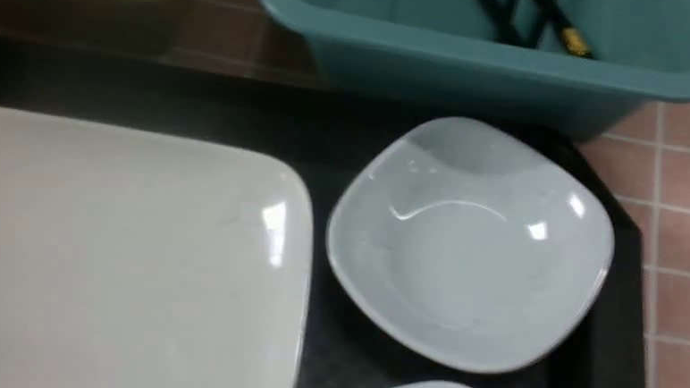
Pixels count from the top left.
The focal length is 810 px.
- Which object lies further away from the lens, the point at (x=274, y=260) or the point at (x=584, y=54)? Reply in plain English.
- My answer is the point at (x=584, y=54).
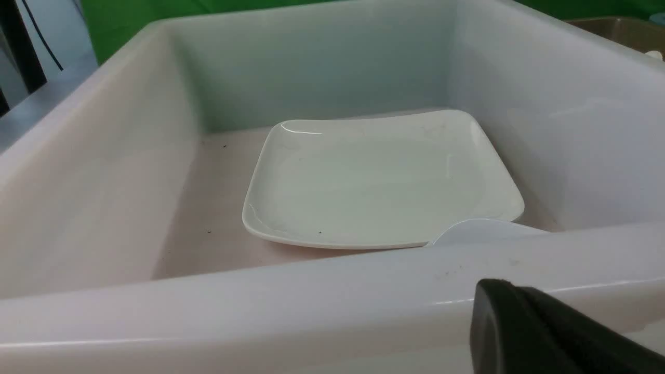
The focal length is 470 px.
- Which object lies further away from the lens, the point at (x=346, y=61) or the point at (x=514, y=233)? Reply in plain English.
- My answer is the point at (x=346, y=61).
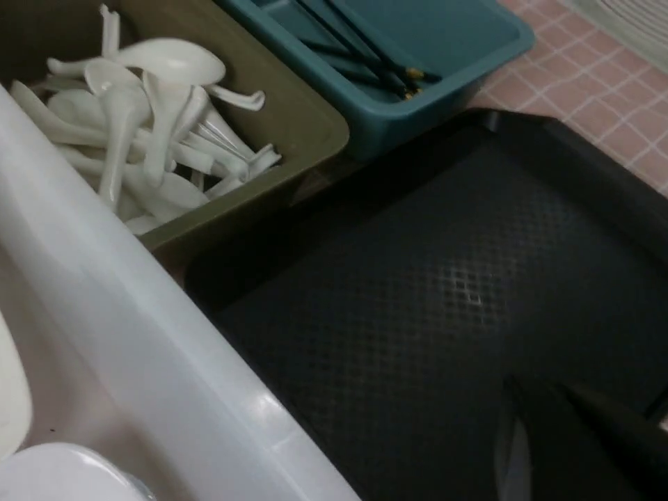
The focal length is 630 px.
- Which object lies further away from the lens, the point at (x=172, y=443) or the point at (x=549, y=426)? Reply in plain English.
- My answer is the point at (x=172, y=443).
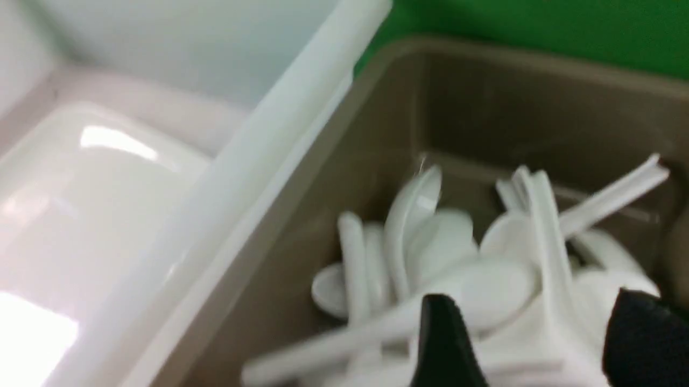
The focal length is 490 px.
- Which object lies further away from the lens, the point at (x=365, y=367) or the point at (x=600, y=104)? Reply in plain English.
- My answer is the point at (x=600, y=104).
